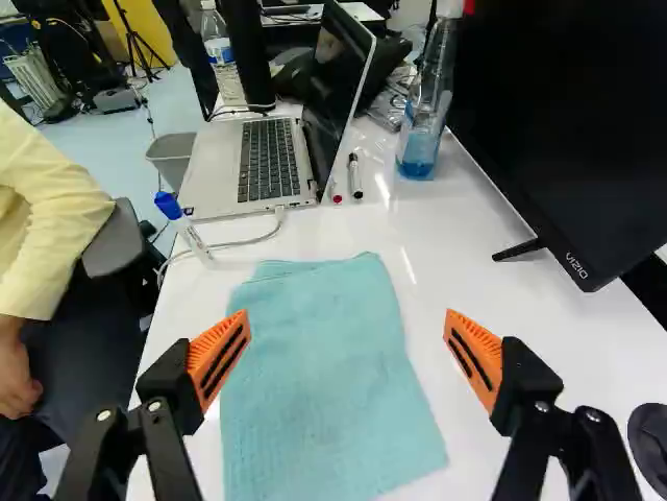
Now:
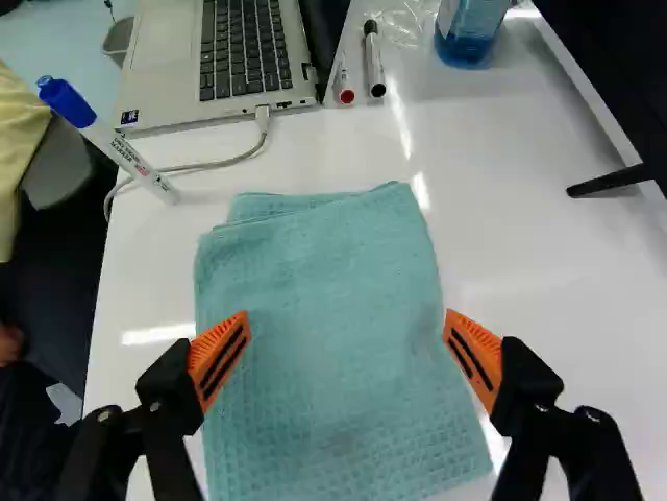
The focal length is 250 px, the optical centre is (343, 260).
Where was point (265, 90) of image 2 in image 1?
[282, 195]
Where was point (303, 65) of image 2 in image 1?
[308, 180]
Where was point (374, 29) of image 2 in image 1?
[355, 158]
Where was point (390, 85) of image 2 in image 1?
[366, 191]
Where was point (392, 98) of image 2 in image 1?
[368, 199]
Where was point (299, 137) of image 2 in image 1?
[304, 224]
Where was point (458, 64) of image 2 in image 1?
[411, 177]
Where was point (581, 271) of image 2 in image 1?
[507, 312]
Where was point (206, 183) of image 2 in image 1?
[238, 255]
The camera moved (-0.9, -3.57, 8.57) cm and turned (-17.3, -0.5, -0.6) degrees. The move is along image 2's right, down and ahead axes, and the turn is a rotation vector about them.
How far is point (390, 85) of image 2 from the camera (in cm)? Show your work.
In image 1: (366, 191)
Lens distortion: small
Corrected for the turn = (366, 191) rotated by (17.3, 0.5, 0.6) degrees = (373, 100)
Shift in x = 373 - 390 = -17 px
Pixels from centre = 373 - 343 = 30 px
Depth = (focal length * move right - pixels from centre * move ahead) / shift = (250 * (-0.9) - 30 * 8.57) / (-17) = (-225 - 257.1) / (-17) = -482.1 / (-17) = 28.4 cm
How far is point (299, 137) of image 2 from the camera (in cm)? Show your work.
In image 1: (304, 224)
Lens distortion: small
Corrected for the turn = (304, 224) rotated by (17.3, 0.5, 0.6) degrees = (303, 140)
Shift in x = 303 - 299 = 4 px, too small to triangulate
Depth ≈ 26.1 cm
